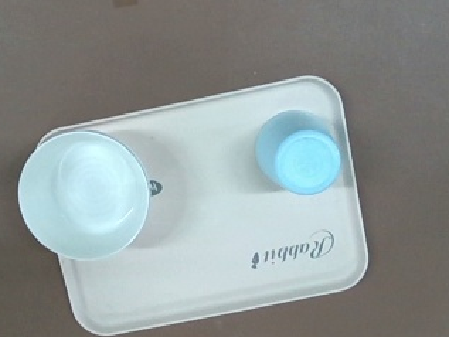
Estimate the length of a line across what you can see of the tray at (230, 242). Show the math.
Physical size ≈ 21.9 cm
Opposite edges: (185, 103), (227, 312)
Size in pixels = √((227 − 185)² + (312 − 103)²) = 213 px
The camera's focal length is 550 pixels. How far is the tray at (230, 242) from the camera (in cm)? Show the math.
Depth = focal length × physical size ÷ size in pixels = 550 × 21.9 ÷ 213 = 56.5 cm
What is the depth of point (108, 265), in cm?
56.3
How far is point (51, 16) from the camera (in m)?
0.53
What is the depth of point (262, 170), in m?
0.53
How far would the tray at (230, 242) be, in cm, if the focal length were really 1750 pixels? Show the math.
Depth = focal length × physical size ÷ size in pixels = 1750 × 21.9 ÷ 213 = 179.9 cm
